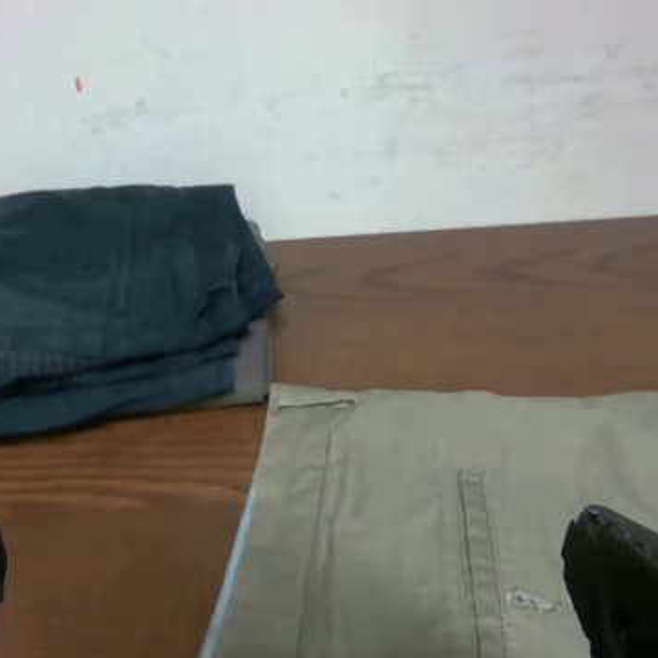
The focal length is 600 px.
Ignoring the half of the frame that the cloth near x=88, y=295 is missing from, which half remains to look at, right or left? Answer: left
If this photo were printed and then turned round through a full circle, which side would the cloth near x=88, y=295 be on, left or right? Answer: left
